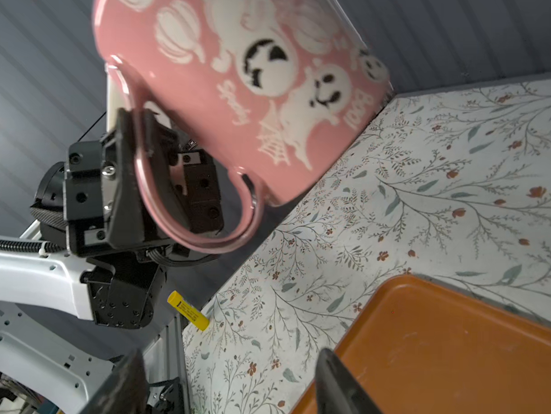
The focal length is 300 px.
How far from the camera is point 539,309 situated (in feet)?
1.012

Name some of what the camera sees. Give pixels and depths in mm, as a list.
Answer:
- mug [235, 57]: 113 mm

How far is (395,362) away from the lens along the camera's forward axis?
34.8 cm

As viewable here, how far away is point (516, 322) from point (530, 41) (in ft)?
1.371

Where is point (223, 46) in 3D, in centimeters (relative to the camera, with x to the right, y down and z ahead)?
(-2.0, -5.7, 11.1)

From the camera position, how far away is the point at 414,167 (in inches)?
21.26

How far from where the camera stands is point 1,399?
0.988m

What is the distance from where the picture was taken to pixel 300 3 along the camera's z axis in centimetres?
12.0

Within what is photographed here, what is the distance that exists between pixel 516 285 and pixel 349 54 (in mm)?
312

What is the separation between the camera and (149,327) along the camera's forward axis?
0.740 m

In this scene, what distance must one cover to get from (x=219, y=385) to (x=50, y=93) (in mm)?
613

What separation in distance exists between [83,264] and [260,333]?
1.047ft

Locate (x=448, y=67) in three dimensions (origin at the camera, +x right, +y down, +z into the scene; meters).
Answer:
(0.332, -0.258, 0.639)

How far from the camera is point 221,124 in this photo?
0.415 ft

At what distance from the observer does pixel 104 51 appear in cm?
12.2

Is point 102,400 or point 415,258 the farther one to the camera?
point 415,258

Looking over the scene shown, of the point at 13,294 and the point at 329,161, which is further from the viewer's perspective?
the point at 13,294

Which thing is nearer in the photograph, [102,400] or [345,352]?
[102,400]
